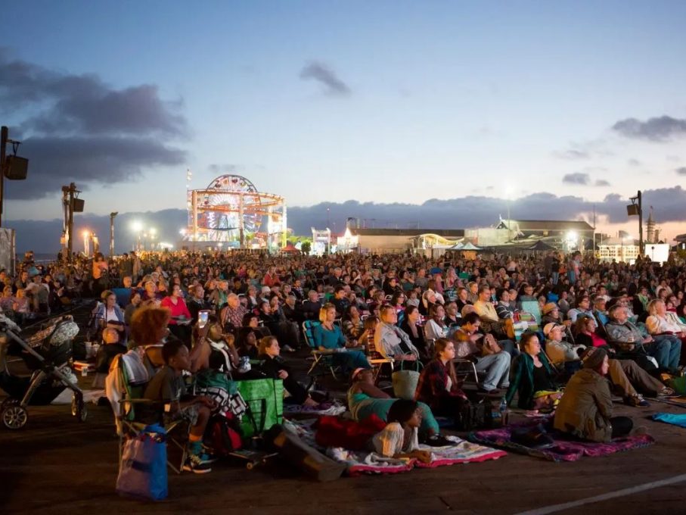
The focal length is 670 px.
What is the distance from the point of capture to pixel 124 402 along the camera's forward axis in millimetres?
4920

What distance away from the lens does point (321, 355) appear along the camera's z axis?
9068 millimetres

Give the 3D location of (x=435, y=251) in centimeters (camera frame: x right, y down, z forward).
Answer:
(676, -41, 4950)

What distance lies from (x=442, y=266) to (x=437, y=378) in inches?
679

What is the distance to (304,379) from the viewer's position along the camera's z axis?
30.6ft

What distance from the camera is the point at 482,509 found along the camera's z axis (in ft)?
14.5

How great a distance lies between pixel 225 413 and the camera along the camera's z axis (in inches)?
220

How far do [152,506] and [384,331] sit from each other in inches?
187

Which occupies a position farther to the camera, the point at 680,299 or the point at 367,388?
the point at 680,299

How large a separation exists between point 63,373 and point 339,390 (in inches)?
131

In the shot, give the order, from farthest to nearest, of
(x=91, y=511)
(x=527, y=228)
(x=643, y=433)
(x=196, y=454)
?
(x=527, y=228)
(x=643, y=433)
(x=196, y=454)
(x=91, y=511)

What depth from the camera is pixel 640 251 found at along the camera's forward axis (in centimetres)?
2870

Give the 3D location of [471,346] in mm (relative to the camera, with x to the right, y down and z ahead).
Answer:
(1696, 1173, 8913)

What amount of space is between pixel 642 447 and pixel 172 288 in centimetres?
730

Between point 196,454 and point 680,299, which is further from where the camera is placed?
point 680,299

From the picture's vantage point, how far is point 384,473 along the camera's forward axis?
5.13m

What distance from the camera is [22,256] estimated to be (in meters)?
30.9

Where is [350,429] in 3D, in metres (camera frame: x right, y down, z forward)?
(0.06, 1.45, 5.72)

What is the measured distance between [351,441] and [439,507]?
131 centimetres

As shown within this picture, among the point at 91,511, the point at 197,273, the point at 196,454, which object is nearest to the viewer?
the point at 91,511

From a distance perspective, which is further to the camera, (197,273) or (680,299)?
(197,273)

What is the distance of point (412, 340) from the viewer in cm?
973

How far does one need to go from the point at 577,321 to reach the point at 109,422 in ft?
21.1
